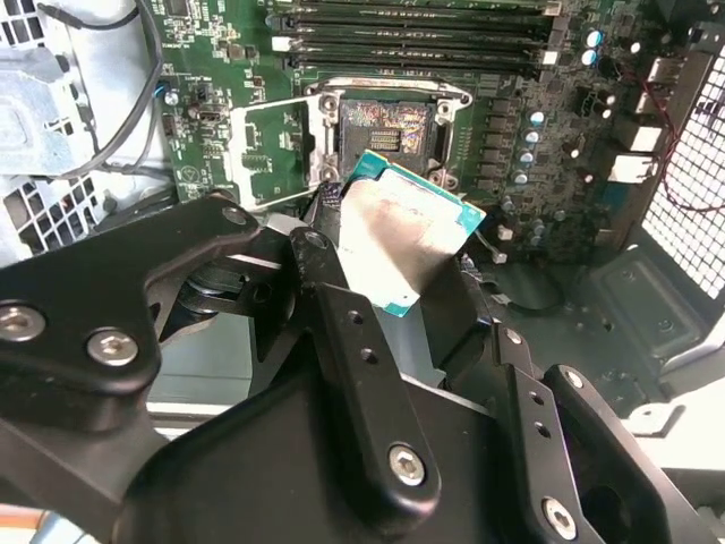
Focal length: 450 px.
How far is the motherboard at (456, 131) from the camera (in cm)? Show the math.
Physical size ≈ 29.9 cm
Opposite edges: (164, 131), (660, 131)
Apparent size = 660 − 164 = 496 px
Distance from the camera = focal length × physical size ÷ apparent size = 450 × 29.9 ÷ 496 = 27.1 cm
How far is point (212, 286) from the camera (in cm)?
10.1
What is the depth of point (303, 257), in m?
0.103
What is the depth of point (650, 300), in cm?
25.0
